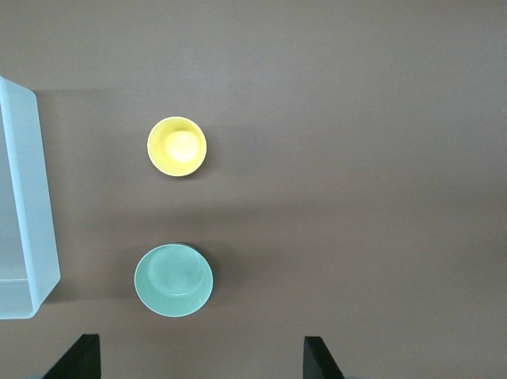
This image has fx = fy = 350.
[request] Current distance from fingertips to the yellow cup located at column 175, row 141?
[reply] 40.5 centimetres
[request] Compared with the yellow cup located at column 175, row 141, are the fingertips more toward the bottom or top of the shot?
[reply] bottom
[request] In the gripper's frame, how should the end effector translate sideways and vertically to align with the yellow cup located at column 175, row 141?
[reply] 6.6 centimetres left, 13.7 centimetres up
